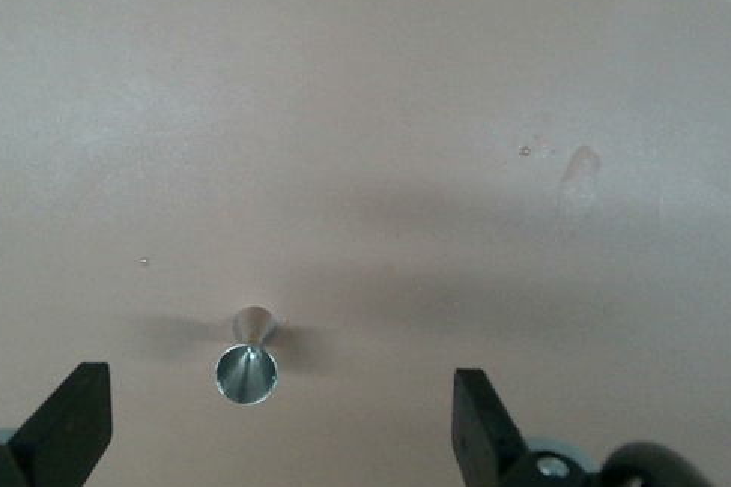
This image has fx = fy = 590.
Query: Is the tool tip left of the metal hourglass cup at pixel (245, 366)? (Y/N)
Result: N
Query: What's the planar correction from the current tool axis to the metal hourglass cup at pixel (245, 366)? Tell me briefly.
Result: The gripper should go 4.8 cm left and 11.2 cm down.
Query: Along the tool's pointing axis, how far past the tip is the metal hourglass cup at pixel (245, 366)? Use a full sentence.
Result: In the pointing direction, the distance still to close between the jaws and the metal hourglass cup at pixel (245, 366) is 28.5 cm.
